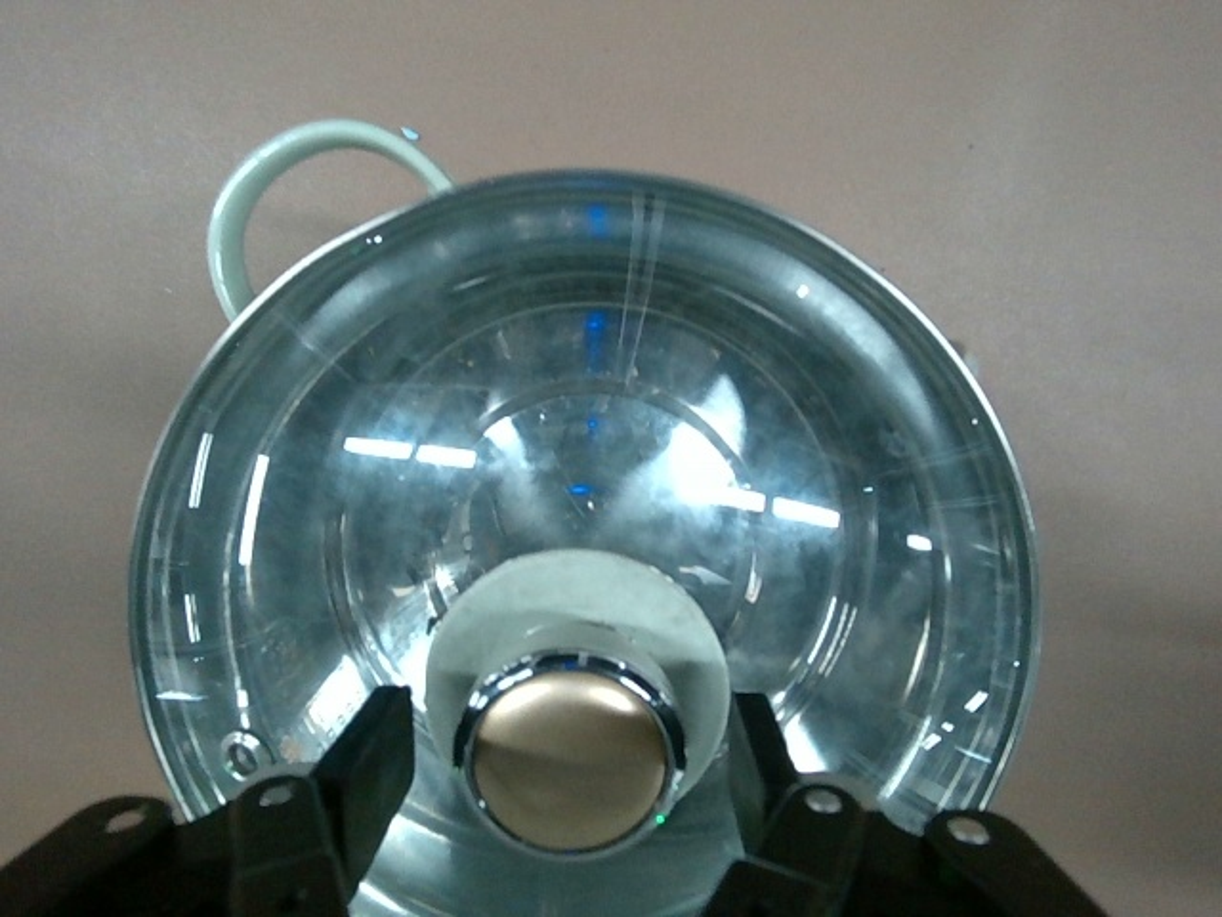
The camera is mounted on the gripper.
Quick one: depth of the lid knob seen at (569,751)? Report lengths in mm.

Around 140 mm.

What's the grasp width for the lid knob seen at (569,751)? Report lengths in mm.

Probably around 38 mm.

